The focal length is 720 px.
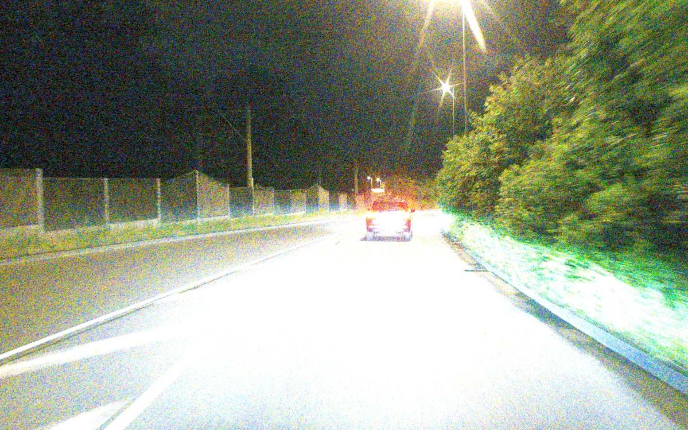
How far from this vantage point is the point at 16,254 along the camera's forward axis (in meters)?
18.2

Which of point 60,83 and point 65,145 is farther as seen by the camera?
point 60,83

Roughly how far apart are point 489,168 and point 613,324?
14.0 m

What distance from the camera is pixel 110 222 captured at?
80.3 ft

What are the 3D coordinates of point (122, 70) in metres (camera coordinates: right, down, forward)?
(-21.63, -13.50, 71.09)

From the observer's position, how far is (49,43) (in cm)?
8096

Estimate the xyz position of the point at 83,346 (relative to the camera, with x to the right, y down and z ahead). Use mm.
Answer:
(-2786, 1340, 7874)

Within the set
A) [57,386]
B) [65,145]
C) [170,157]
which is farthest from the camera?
[170,157]

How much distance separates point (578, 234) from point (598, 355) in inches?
74.1

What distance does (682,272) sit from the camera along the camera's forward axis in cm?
772

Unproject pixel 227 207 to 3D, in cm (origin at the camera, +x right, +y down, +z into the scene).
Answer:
(-581, -35, 3631)

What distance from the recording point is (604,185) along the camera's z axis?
10.2m

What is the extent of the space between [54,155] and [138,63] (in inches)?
851

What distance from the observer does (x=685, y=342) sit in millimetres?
6114

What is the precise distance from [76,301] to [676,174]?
8.96 m

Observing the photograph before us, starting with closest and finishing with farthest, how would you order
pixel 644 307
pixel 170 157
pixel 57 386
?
pixel 57 386 → pixel 644 307 → pixel 170 157

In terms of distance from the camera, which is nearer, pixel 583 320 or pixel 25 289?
pixel 583 320

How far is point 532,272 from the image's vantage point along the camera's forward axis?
12.2 meters

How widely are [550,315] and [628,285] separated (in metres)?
1.49

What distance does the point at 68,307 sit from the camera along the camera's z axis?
1091 cm

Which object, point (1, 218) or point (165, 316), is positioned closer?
point (165, 316)

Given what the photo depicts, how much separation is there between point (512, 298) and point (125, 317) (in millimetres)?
6006

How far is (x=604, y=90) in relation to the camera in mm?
10513
